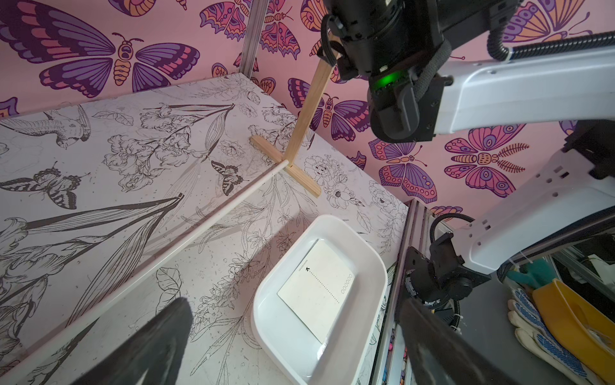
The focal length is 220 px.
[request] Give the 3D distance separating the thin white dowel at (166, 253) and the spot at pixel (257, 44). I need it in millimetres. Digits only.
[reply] 709
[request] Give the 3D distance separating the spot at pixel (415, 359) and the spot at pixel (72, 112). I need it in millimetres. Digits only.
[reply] 616
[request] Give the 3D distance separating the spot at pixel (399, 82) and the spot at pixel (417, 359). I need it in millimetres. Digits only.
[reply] 200
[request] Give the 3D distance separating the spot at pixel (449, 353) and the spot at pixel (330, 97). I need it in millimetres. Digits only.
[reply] 717
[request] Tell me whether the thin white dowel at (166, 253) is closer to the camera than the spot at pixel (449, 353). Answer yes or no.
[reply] no
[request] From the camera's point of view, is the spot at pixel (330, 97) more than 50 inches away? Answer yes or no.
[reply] no
